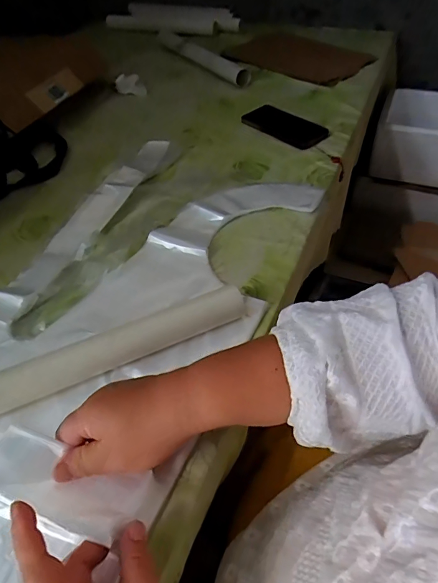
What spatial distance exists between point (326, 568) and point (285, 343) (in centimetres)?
14.9

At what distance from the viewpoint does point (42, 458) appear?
1.023 ft

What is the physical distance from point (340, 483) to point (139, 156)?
22.69 inches

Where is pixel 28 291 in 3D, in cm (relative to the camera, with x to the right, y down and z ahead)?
(-23.2, 0.0, 47.5)

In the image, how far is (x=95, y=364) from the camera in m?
0.407

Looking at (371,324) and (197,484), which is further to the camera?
(197,484)

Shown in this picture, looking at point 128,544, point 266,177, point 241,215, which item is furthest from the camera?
point 266,177

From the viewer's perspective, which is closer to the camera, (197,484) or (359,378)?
(359,378)

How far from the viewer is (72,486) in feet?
1.006

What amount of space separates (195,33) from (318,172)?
0.659 metres

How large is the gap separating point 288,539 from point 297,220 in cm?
40.0

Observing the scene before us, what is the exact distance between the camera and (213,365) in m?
0.302

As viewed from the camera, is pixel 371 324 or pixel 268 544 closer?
pixel 371 324

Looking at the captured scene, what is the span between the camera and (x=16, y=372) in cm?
38.1

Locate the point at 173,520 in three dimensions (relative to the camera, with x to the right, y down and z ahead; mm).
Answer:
(-38, 190, 325)

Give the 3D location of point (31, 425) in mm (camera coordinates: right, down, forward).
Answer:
(-182, 130, 379)

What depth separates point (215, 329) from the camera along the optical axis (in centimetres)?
43.9

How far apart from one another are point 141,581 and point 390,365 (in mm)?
224

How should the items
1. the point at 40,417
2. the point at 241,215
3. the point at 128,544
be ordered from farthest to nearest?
the point at 241,215, the point at 40,417, the point at 128,544

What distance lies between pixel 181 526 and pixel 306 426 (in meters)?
0.136

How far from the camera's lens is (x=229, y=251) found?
535 millimetres

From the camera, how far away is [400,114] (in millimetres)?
1286

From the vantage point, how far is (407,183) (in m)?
1.090
